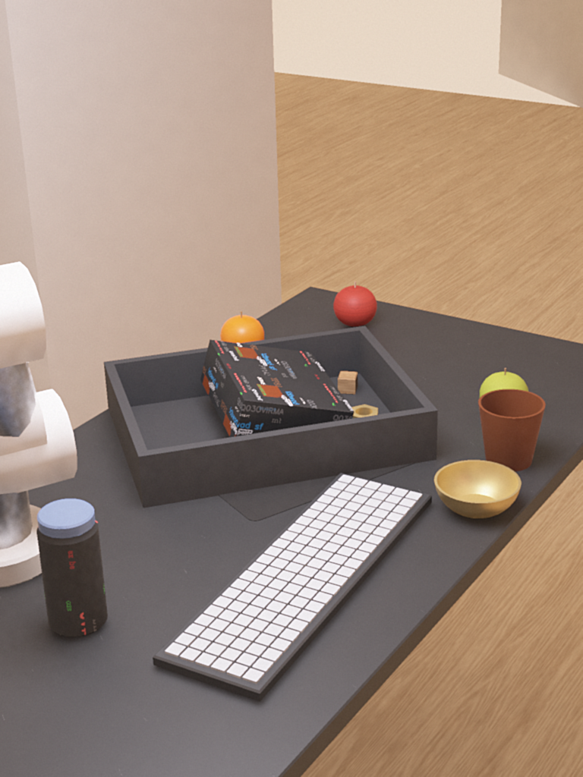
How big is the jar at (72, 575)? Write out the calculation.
Physical span ≈ 15.1 cm
Edges: (63, 499), (80, 636)
Span in pixels = √((80 − 63)² + (636 − 499)²) = 138 px
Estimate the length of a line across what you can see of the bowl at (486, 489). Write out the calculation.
Physical span ≈ 10.8 cm
Edges: (436, 489), (519, 489)
Span in pixels = 519 − 436 = 83 px
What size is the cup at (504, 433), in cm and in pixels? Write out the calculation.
Physical span ≈ 10.5 cm
Edges: (497, 462), (515, 389)
Span in pixels = √((515 − 497)² + (462 − 389)²) = 75 px
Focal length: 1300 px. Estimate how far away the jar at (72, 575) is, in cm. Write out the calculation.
Distance from the camera = focal length × physical span / span in pixels = 1300 × 15.1 / 138 = 142.2 cm
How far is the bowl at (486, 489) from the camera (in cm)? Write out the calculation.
Distance from the camera = focal length × physical span / span in pixels = 1300 × 10.8 / 83 = 169.2 cm
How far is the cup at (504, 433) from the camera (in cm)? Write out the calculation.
Distance from the camera = focal length × physical span / span in pixels = 1300 × 10.5 / 75 = 182.0 cm
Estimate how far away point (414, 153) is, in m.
5.445
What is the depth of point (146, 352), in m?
2.878
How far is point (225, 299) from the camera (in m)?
3.096
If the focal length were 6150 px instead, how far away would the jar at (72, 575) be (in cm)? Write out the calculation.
Distance from the camera = focal length × physical span / span in pixels = 6150 × 15.1 / 138 = 672.9 cm
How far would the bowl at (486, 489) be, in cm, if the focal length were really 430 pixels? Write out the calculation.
Distance from the camera = focal length × physical span / span in pixels = 430 × 10.8 / 83 = 56.0 cm
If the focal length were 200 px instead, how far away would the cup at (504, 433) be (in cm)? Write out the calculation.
Distance from the camera = focal length × physical span / span in pixels = 200 × 10.5 / 75 = 28.0 cm
